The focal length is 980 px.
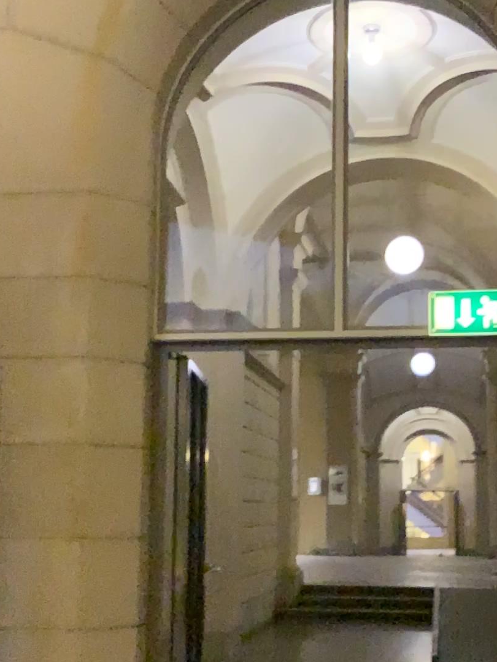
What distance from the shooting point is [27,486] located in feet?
14.2

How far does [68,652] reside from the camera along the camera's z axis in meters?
4.23

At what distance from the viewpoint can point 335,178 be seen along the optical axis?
4.69 metres

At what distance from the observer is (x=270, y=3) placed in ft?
16.0

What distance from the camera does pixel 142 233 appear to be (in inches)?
182

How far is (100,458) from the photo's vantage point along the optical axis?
14.5 ft

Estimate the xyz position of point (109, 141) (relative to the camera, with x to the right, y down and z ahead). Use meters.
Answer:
(-0.63, -0.87, 4.65)

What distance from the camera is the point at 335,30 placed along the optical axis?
15.6ft

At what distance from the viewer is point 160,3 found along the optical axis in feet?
15.6

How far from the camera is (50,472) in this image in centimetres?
437
